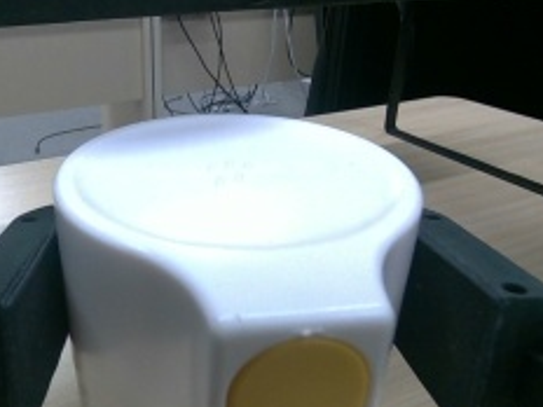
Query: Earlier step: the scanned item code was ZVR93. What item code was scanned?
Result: The scanned item code was ZVR93.
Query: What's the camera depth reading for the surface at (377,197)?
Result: About 8 cm.
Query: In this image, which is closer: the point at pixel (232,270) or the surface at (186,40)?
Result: The point at pixel (232,270).
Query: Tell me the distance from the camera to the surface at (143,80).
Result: About 151 cm.
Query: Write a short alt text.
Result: A white rounded container with a yellow circle on its front sits between two dark gripper fingers.
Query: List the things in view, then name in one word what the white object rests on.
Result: Table
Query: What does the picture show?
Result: A close view of a smooth white object with a yellow round patch between dark gripper jaws, with a wooden table and loose cables behind it.
